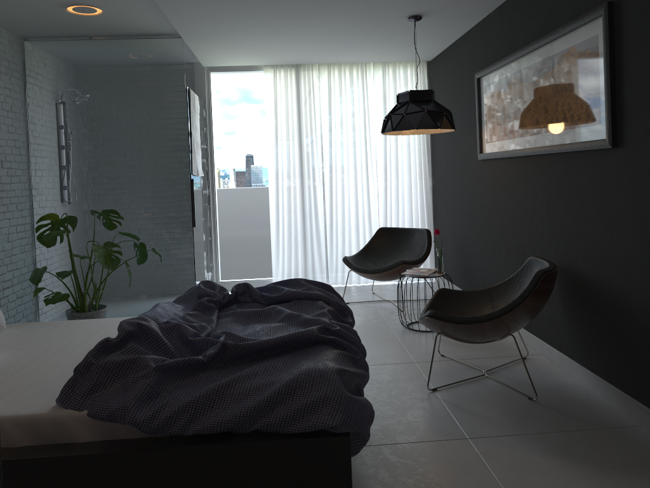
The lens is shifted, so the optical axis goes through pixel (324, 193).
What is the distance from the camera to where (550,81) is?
11.4ft

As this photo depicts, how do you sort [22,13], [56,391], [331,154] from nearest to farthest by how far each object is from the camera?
[56,391], [22,13], [331,154]

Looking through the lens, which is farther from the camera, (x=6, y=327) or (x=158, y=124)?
(x=158, y=124)

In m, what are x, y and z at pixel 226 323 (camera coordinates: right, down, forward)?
(-0.51, 0.66, 2.87)

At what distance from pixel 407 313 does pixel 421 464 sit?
260cm

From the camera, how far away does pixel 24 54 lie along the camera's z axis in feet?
16.1

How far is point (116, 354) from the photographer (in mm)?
2168

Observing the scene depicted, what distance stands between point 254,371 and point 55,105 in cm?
379

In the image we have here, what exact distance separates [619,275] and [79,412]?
2535 millimetres

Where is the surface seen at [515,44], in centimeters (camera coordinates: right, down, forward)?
(135, -106, 397)

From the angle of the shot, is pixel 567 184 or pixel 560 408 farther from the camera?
pixel 567 184

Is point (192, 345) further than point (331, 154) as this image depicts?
No

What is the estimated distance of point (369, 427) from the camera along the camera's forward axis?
2.07 metres

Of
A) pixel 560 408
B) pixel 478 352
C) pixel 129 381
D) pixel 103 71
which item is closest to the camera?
pixel 129 381

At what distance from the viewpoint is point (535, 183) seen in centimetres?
374

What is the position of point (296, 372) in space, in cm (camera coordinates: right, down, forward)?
(-11, 67, 211)

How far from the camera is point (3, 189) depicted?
4.49m

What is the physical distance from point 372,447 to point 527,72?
2577 mm

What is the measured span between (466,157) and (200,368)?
140 inches

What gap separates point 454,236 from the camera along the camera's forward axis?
220 inches

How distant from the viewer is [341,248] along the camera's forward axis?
20.7ft

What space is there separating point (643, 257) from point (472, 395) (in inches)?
46.0

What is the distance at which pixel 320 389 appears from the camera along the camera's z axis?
2.04 meters
